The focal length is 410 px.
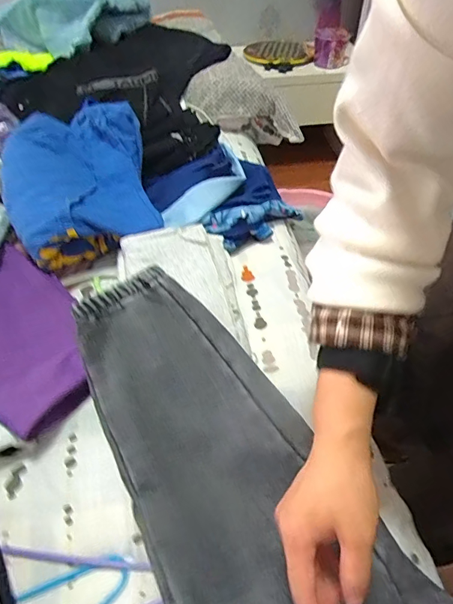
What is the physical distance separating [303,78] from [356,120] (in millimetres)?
1502

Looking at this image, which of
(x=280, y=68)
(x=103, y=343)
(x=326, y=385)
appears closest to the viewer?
(x=326, y=385)

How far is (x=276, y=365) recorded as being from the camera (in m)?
0.51

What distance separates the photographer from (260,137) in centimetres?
99.0

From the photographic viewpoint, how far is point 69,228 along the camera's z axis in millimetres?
543

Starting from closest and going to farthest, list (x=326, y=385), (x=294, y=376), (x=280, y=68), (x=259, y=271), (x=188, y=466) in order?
(x=326, y=385)
(x=188, y=466)
(x=294, y=376)
(x=259, y=271)
(x=280, y=68)

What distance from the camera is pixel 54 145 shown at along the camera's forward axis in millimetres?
634

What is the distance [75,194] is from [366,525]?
543mm

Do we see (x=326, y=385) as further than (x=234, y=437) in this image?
No

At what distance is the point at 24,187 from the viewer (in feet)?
1.92

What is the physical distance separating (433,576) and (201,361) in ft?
1.00

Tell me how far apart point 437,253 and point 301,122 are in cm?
149.7

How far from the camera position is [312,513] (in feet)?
0.89

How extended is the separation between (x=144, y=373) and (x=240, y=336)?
127 mm

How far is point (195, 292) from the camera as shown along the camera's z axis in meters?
0.52

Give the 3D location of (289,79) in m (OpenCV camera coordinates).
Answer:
(0.236, -0.831, 1.545)

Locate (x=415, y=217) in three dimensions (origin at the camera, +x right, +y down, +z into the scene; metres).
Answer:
(0.126, -0.056, 0.273)

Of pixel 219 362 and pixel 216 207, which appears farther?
pixel 216 207

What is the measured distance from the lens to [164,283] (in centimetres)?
46.6

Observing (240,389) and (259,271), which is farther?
(259,271)

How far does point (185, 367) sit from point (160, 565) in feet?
0.58

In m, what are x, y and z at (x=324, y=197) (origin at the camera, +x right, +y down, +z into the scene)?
(0.361, -0.381, 1.510)

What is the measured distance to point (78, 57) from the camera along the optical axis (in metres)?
0.88
